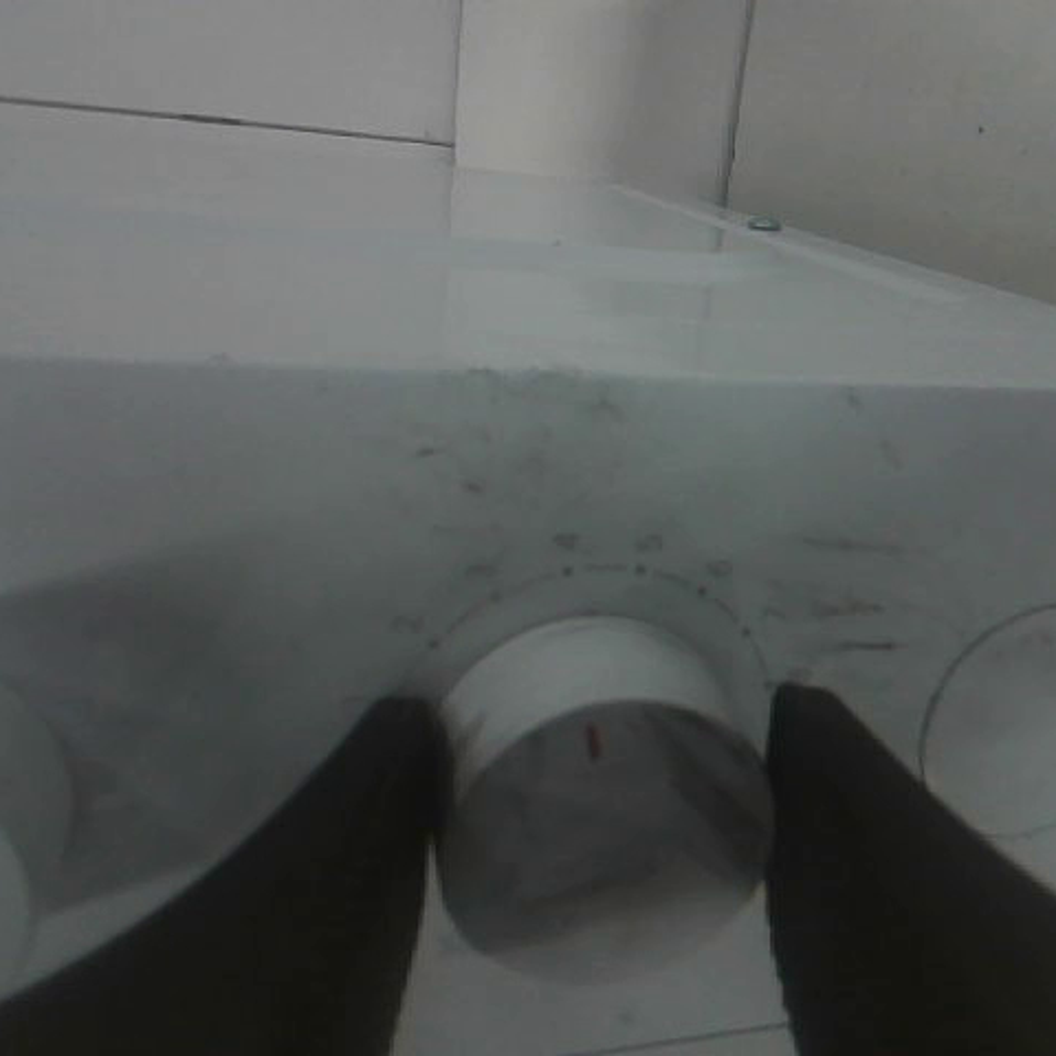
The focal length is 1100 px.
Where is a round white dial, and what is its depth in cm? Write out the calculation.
Pixel: (601, 801)
Edge pixels: (603, 617), (603, 980)
Apparent span = 980 - 617 = 363 px
Actual span ~ 3.8 cm
Distance = focal length * actual span / apparent span = 1100 * 3.8 / 363 = 11.5 cm
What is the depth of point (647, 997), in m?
0.147
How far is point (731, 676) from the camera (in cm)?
13.3
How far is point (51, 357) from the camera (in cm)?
10.4
